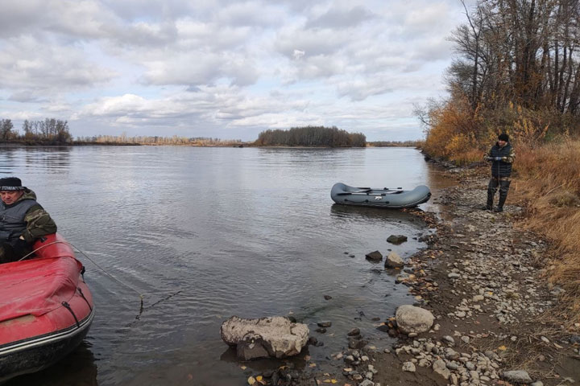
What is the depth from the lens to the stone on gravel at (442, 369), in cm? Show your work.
Edges: (433, 362), (450, 374)
Real size across the line of sight: about 23.0 cm
Size in the image = sqrt((450 - 433)^2 + (374 - 362)^2) = 21 px
Focal length: about 370 px
Depth = focal length * real size / size in the image = 370 * 23.0 / 21 = 405.2 cm
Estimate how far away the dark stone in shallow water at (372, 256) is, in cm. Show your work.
Edges: (365, 258), (382, 255)
Real size across the line of sight: about 38.5 cm
Size in the image = sqrt((382 - 365)^2 + (258 - 255)^2) = 17 px
Depth = focal length * real size / size in the image = 370 * 38.5 / 17 = 837.9 cm
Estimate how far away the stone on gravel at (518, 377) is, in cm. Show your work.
Edges: (501, 377), (530, 377)
Real size across the line of sight: about 29.1 cm
Size in the image = 530 - 501 = 29 px
Depth = focal length * real size / size in the image = 370 * 29.1 / 29 = 371.3 cm
